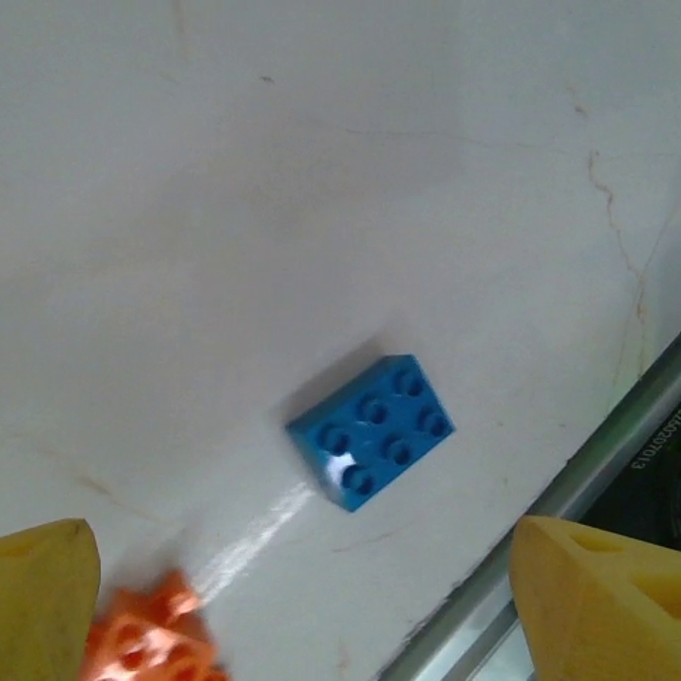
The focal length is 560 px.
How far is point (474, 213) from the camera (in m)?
0.223
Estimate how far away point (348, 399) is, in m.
0.182
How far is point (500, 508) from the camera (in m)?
0.219
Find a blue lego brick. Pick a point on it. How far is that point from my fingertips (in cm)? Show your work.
Where the fingertips would meet: pixel (303, 547), depth ≈ 9.4 cm
Blue lego brick: pixel (383, 422), depth ≈ 17.9 cm
Ahead = object depth - fingertip depth = 17.9 - 9.4 = 8.5 cm
Right of the fingertips ≈ 2.7 cm
Down from the fingertips ≈ -0.9 cm
Total distance = √(ahead² + right² + down²) = √(8.5² + 2.7² + (-0.9)²) = 9.0 cm
